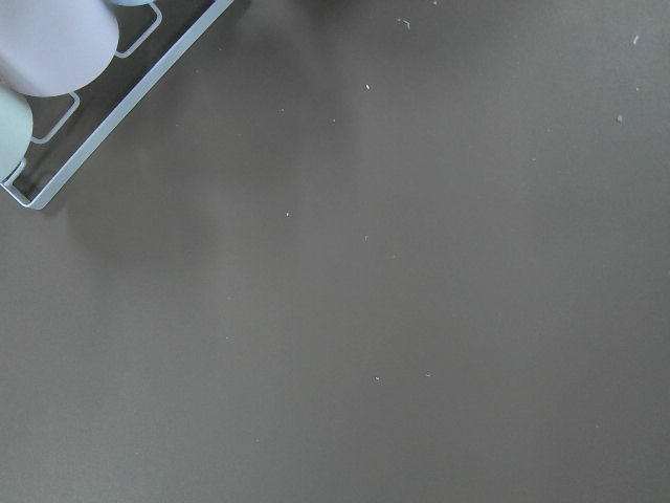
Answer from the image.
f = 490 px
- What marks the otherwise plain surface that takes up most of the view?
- It is dotted with small, pale specks.
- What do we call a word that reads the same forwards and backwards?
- A palindrome
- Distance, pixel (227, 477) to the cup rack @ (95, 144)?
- 10 in
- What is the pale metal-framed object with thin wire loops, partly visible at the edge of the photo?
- A rack or holder
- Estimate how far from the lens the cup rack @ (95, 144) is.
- 14 in
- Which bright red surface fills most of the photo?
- The surface is grey-brown, not red.
